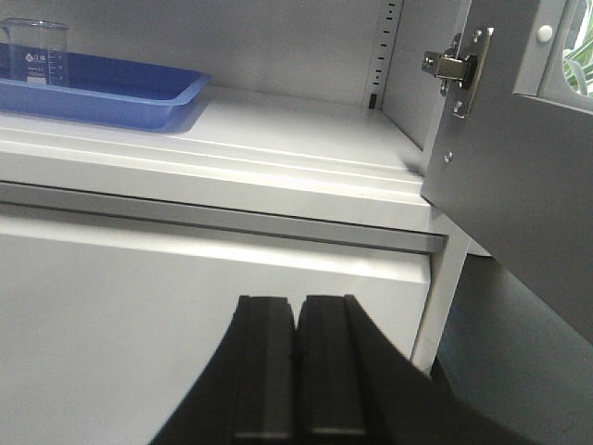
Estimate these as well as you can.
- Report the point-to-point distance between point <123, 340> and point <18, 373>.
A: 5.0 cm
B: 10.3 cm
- B: 10.3 cm
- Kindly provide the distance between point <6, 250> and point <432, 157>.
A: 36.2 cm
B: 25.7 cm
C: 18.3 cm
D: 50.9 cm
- A: 36.2 cm
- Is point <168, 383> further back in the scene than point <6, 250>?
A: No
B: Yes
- B: Yes
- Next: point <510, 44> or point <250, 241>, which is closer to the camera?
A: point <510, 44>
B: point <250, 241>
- A: point <510, 44>
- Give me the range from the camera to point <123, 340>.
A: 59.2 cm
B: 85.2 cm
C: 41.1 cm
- C: 41.1 cm
